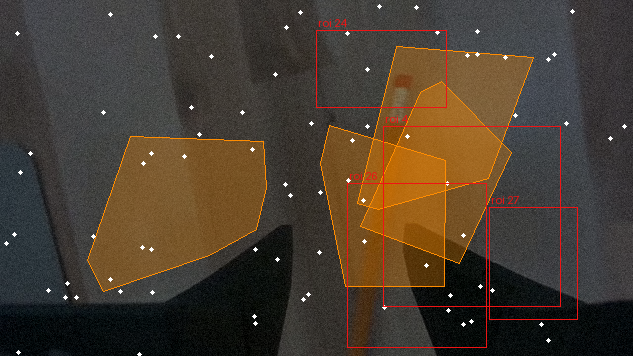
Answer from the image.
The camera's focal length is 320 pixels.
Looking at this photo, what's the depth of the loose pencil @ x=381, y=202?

~141 millimetres

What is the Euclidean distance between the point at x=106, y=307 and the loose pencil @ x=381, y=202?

~117 millimetres

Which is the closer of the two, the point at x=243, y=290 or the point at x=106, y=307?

The point at x=106, y=307

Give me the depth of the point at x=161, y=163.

~171 millimetres

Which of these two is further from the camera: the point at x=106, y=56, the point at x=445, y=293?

The point at x=106, y=56

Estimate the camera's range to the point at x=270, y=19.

~149 millimetres

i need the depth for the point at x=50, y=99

~185 millimetres

